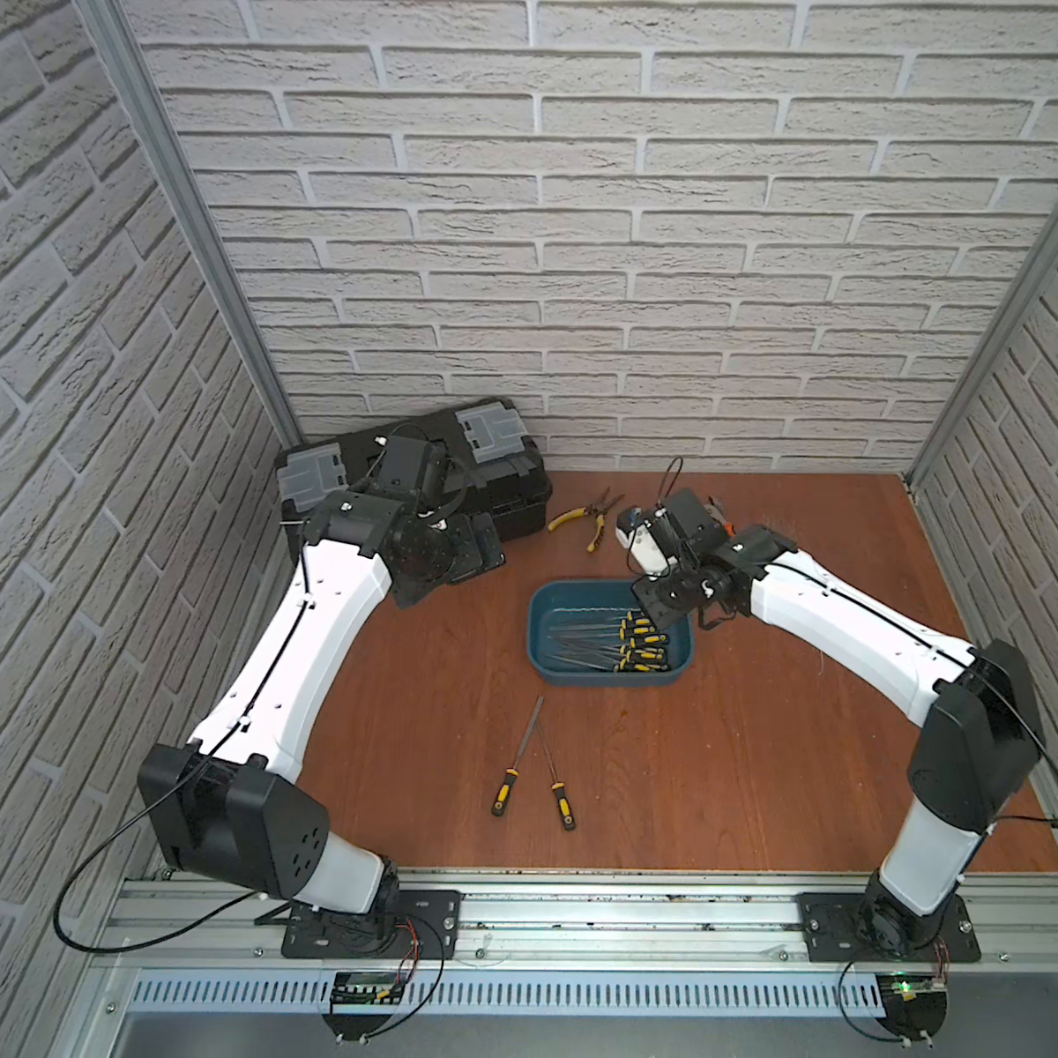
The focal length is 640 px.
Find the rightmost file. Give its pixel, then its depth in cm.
(634, 646), 98.1 cm
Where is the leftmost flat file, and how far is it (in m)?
(502, 799), 0.838 m
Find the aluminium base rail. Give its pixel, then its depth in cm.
(559, 948), 74.4 cm
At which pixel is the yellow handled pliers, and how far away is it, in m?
(599, 506), 1.169 m
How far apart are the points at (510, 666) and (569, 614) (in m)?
0.13
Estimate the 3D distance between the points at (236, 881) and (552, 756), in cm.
49.1
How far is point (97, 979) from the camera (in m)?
0.73
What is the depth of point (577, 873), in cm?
81.9
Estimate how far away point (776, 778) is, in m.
0.87
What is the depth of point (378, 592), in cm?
52.9
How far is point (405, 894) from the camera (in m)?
0.77
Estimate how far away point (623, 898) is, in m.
0.79
